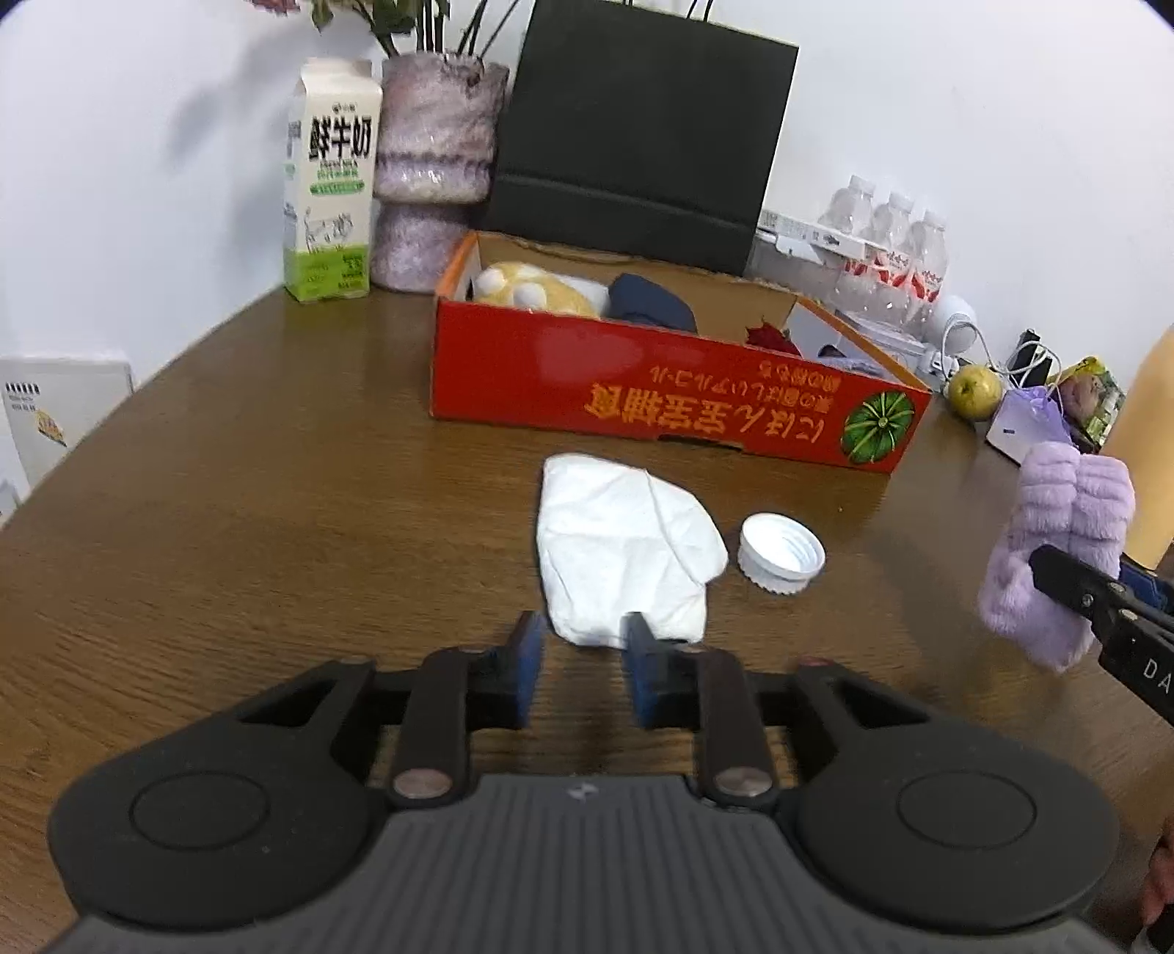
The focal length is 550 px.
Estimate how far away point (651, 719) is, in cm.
10.2
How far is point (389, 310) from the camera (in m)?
0.452
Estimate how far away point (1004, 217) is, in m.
0.545
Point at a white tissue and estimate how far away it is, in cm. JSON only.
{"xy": [625, 541], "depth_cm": 22.5}
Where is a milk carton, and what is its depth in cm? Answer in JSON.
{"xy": [336, 100], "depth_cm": 34.7}
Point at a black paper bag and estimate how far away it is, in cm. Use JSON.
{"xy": [642, 124], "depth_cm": 42.3}
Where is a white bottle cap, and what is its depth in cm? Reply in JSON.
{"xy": [780, 555], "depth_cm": 23.4}
